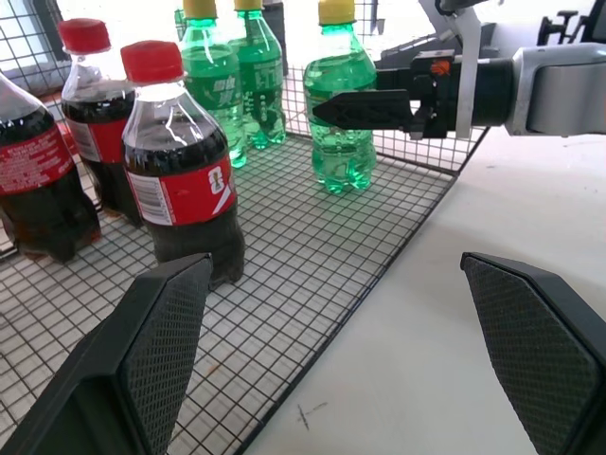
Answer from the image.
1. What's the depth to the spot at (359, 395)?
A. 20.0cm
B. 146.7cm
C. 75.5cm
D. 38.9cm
A.
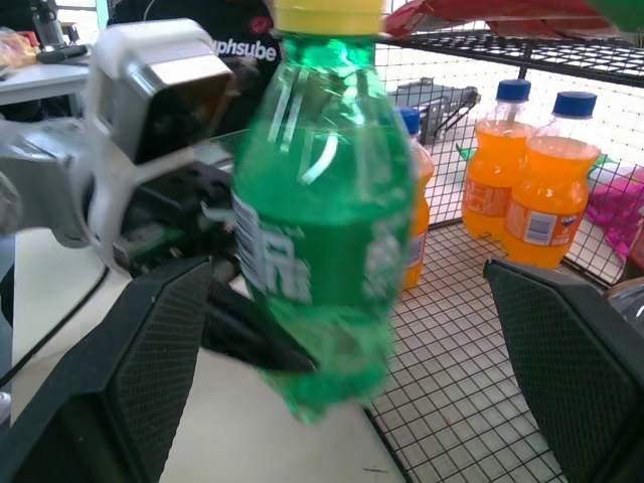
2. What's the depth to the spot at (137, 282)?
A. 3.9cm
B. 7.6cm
B.
